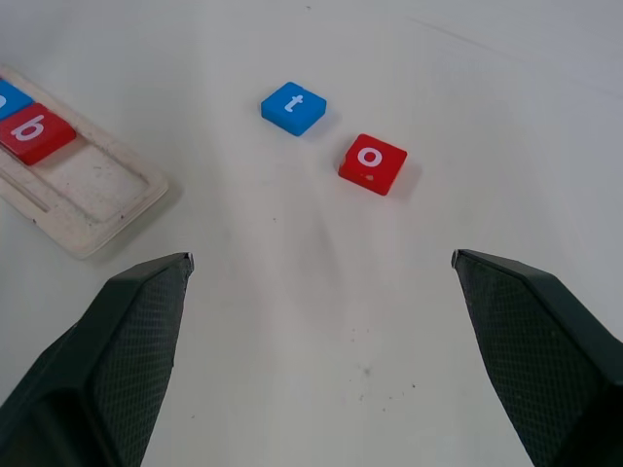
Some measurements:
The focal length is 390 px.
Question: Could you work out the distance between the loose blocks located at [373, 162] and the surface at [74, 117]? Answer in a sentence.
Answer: A straight line from the loose blocks located at [373, 162] to the surface at [74, 117] would be 18.7 cm long.

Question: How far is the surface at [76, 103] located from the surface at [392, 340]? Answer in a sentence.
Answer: The distance separating the surface at [76, 103] and the surface at [392, 340] is roughly 24.2 cm.

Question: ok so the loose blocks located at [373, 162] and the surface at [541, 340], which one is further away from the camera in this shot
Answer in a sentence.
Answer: Of the loose blocks located at [373, 162] and the surface at [541, 340], the one sitting further away is the loose blocks located at [373, 162].

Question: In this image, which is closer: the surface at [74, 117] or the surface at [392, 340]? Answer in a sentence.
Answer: Comparing the surface at [74, 117] with the surface at [392, 340], the nearer to the camera is the surface at [392, 340].

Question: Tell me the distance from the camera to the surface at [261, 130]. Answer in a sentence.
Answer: The estimated depth of the surface at [261, 130] from the camera is 24.2 cm.

